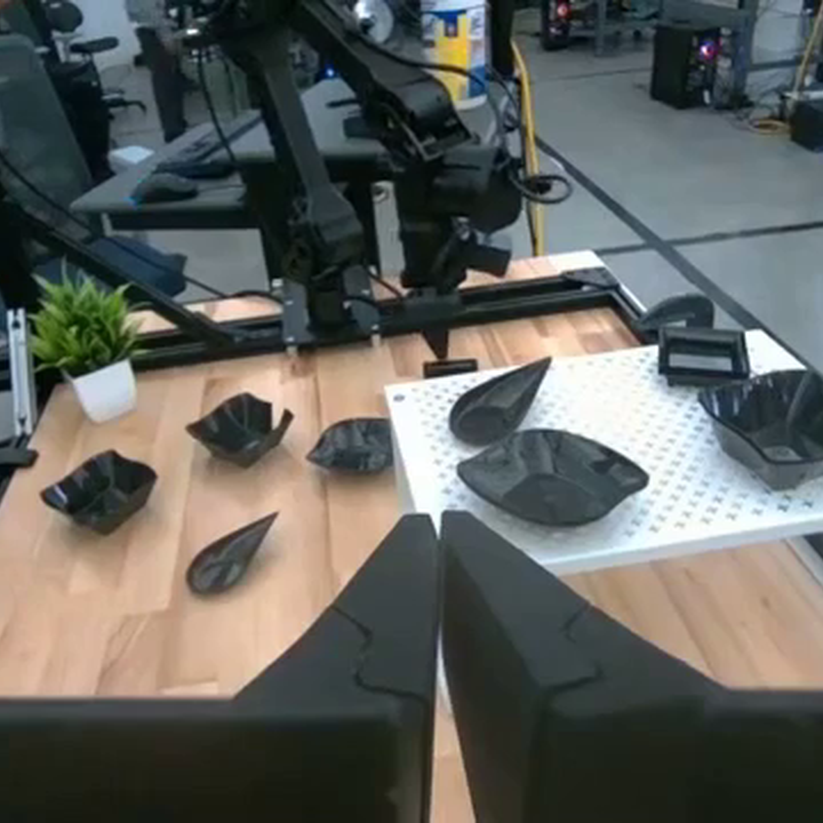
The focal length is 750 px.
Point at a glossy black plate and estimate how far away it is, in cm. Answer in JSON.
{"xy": [549, 476], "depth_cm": 44.4}
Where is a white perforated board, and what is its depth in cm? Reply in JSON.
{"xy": [702, 510], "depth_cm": 44.6}
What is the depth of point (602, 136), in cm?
440.2
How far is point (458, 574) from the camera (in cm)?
8.5
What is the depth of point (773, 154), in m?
3.876
